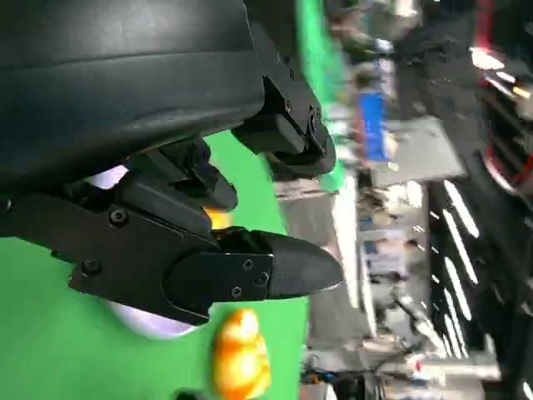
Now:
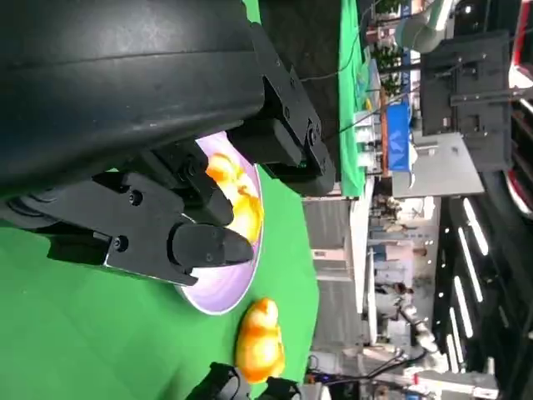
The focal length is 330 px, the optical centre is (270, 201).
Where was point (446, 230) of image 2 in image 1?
[434, 215]
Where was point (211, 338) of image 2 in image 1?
[180, 360]
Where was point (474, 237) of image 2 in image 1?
[460, 218]
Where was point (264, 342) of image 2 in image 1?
[241, 357]
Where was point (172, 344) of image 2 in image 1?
[129, 375]
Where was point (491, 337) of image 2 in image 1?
[487, 314]
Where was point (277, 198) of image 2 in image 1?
[248, 201]
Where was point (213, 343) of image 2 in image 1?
[183, 366]
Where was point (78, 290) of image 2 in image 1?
out of view
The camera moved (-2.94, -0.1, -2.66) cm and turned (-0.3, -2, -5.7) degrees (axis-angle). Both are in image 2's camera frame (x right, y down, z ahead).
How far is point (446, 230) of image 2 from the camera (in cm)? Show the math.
Match in image 1: (434, 215)
Lens distortion: small
With the camera's turn undone = (434, 215) rotated by (0.3, 2, 5.7) degrees = (446, 231)
Disparity in y = 231 - 230 = 1 px, too small to triangulate
Depth ≈ 478.2 cm
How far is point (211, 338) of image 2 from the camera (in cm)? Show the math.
Match in image 1: (180, 360)
Lens distortion: small
With the camera's turn undone = (180, 360) rotated by (0.3, 2, 5.7) degrees = (177, 347)
Disparity in x = 177 - 211 = -34 px
Pixels from centre = 177 - 270 = -93 px
Depth = (focal length * move right - pixels from centre * move ahead) / disparity = (330 * (-2.94) - (-93) * (-2.66)) / (-34) = (-970.2 - 247.38) / (-34) = -1217.58 / (-34) = 35.8 cm
